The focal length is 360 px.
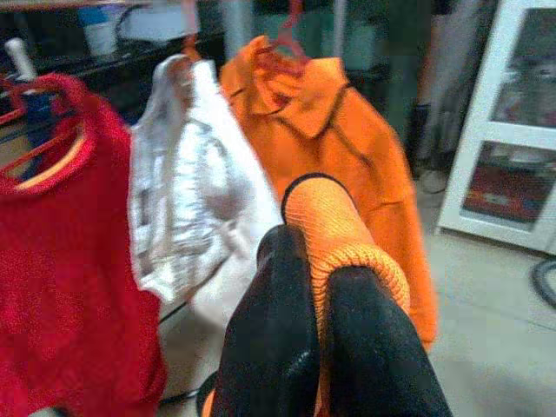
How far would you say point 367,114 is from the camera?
1.148ft

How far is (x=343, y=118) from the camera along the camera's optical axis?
36.9cm

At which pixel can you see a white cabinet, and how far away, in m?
(512,129), 1.040 m

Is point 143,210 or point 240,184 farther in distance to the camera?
point 143,210

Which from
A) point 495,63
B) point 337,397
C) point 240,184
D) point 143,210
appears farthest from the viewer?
point 495,63

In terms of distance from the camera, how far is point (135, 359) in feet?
1.878

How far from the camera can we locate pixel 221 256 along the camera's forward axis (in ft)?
1.444

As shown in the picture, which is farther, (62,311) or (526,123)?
(526,123)

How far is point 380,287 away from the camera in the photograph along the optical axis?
0.066 meters

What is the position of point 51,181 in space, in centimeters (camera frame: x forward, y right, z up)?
(42.2, -27.6, 3.4)

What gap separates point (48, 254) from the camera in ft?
1.435

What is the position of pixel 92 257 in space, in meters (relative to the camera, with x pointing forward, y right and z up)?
(0.492, -0.263, -0.068)

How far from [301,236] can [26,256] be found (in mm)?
457

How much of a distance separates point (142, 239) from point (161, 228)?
0.177 ft

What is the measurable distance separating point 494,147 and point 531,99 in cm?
16.8

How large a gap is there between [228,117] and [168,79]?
0.436 ft

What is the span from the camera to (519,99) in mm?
1001

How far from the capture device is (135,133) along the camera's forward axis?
0.486 metres
